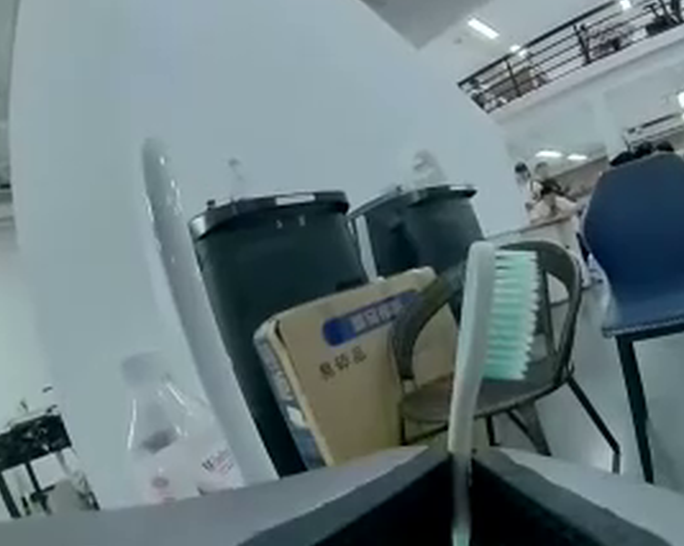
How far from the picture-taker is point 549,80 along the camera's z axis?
495.5cm

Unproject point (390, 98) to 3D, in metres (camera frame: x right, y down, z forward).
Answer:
(0.311, -1.286, 2.718)

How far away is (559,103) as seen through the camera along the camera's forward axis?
4.858m

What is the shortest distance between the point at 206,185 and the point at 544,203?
11.166ft

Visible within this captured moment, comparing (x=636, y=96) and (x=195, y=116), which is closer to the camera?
(x=195, y=116)

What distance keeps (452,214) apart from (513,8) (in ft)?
19.679

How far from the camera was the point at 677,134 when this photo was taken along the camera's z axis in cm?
400.9

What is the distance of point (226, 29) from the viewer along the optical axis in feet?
6.004

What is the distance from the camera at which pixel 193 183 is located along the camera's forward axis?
1482 mm

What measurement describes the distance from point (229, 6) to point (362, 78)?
3.259ft

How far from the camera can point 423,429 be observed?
889 mm

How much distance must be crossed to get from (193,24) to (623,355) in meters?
2.175

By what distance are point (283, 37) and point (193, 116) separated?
923 mm

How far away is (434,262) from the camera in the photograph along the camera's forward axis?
5.550 ft

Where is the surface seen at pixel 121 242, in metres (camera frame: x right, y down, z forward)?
(-0.449, -0.058, 0.787)

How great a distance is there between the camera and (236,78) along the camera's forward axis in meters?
1.780

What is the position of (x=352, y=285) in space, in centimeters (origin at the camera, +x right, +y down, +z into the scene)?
(3.2, 4.2, 130.8)

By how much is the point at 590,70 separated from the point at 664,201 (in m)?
5.017

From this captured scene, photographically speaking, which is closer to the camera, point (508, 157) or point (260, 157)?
point (260, 157)

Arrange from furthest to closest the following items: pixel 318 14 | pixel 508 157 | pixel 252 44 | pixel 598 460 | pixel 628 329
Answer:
pixel 508 157, pixel 318 14, pixel 252 44, pixel 598 460, pixel 628 329

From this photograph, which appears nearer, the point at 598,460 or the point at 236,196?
the point at 598,460

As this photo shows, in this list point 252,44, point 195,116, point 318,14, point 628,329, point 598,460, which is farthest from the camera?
point 318,14

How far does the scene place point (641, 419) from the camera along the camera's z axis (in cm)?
71.2
